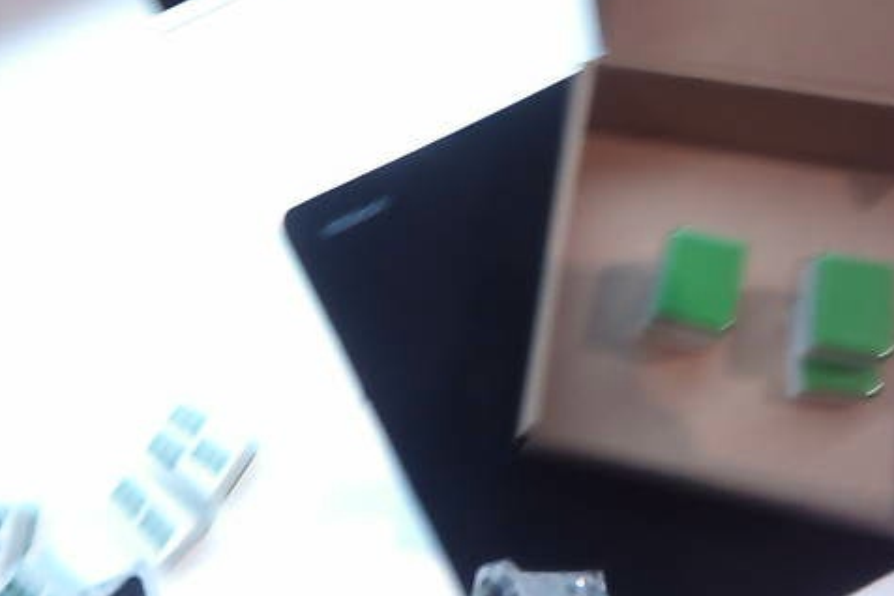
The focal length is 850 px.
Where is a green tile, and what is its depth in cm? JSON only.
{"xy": [700, 283], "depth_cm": 37.2}
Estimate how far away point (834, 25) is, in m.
0.383
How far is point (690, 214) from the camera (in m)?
0.430
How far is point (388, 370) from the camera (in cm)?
42.0
